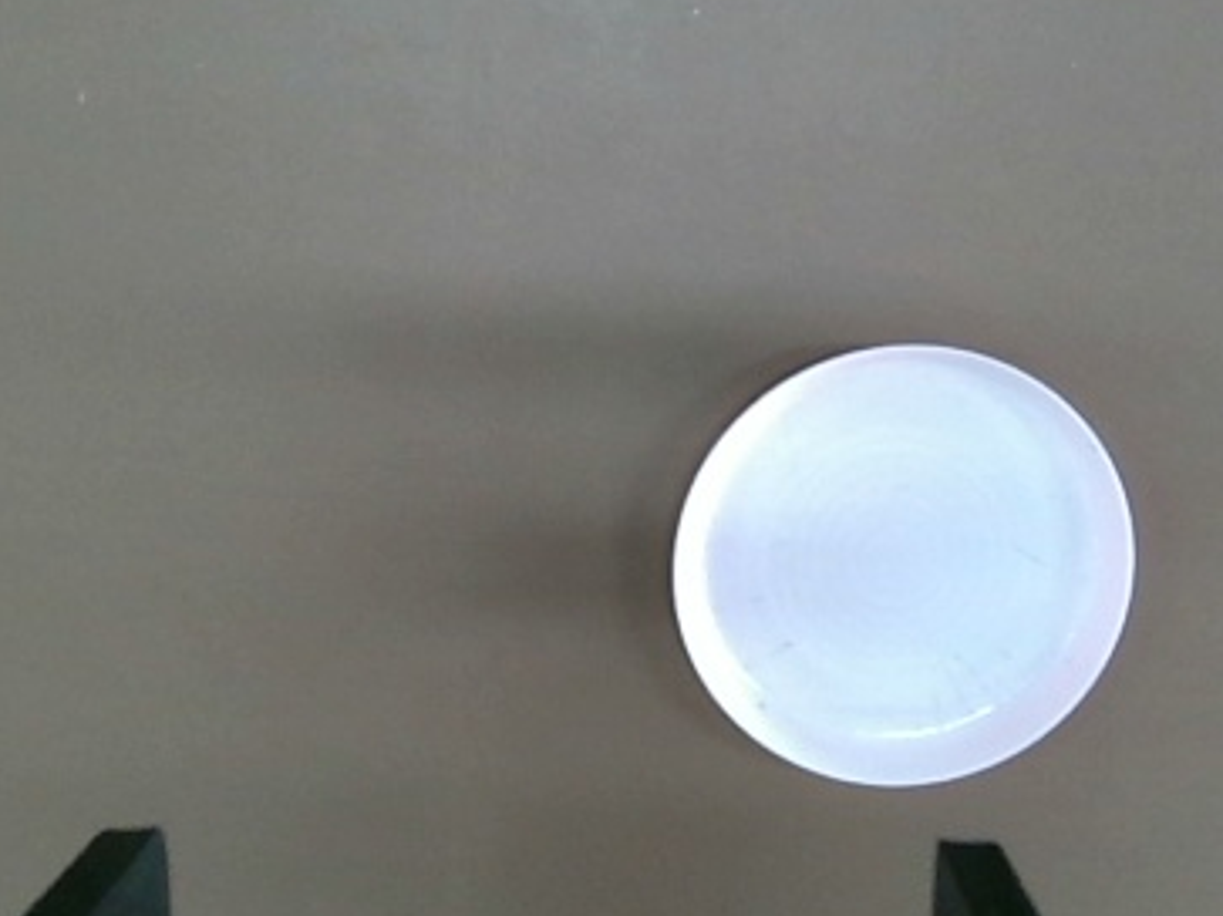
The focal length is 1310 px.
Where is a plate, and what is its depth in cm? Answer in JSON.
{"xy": [904, 527], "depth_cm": 53.5}
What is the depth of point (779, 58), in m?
0.504
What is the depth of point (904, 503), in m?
0.533
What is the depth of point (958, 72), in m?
0.505
